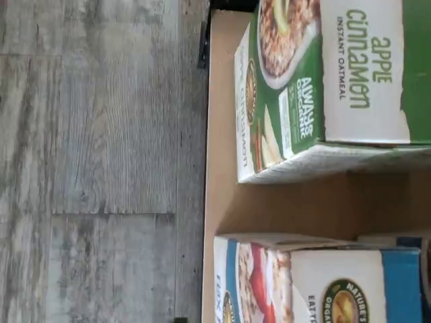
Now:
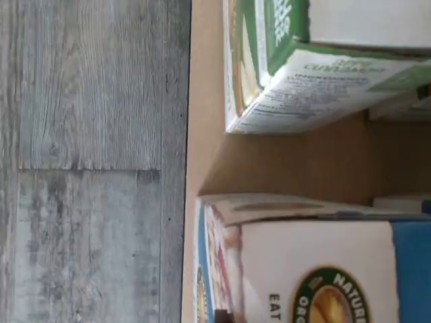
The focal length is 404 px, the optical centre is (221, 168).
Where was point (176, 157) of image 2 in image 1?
[189, 202]
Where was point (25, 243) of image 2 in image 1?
[56, 279]
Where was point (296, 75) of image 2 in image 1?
[312, 155]
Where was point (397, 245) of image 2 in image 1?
[383, 264]
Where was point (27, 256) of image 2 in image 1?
[57, 291]
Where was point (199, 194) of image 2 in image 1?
[217, 234]
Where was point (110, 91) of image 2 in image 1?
[133, 146]
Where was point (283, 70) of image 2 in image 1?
[305, 152]
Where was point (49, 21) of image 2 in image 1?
[82, 87]
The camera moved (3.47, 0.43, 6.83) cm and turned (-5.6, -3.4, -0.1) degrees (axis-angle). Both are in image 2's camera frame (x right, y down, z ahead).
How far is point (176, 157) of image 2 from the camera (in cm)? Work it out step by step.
Match in image 1: (189, 202)
Lens distortion: small
With the camera's turn undone = (189, 202) rotated by (5.6, 3.4, 0.1) degrees = (213, 162)
Shift in x = 213 - 176 = 37 px
Pixels from centre = 213 - 221 = -8 px
Depth = (focal length * move right - pixels from centre * move ahead) / shift = (404 * 3.47 - (-8) * 6.83) / 37 = (1401.88 - (-54.64)) / 37 = 1456.52 / 37 = 39.4 cm
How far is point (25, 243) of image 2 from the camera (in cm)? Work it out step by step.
Match in image 1: (56, 279)
Lens distortion: small
With the camera's turn undone = (56, 279) rotated by (5.6, 3.4, 0.1) degrees = (86, 235)
Shift in x = 86 - 25 = 61 px
Pixels from centre = 86 - 221 = -135 px
Depth = (focal length * move right - pixels from centre * move ahead) / shift = (404 * 3.47 - (-135) * 6.83) / 61 = (1401.88 - (-922.05)) / 61 = 2323.93 / 61 = 38.1 cm
